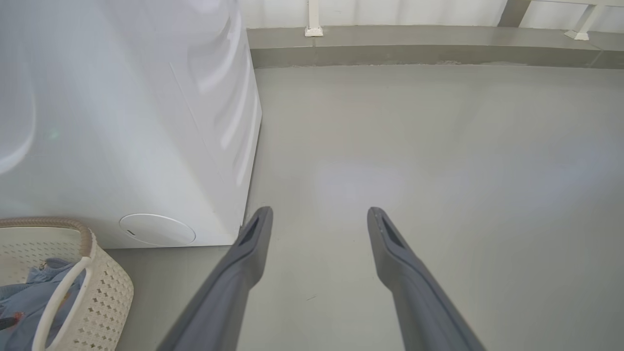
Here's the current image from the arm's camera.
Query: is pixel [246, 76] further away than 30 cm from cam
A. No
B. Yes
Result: B.
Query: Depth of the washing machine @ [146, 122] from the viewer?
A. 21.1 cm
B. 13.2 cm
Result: A.
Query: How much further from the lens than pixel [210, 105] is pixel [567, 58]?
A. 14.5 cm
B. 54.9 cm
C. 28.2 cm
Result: B.
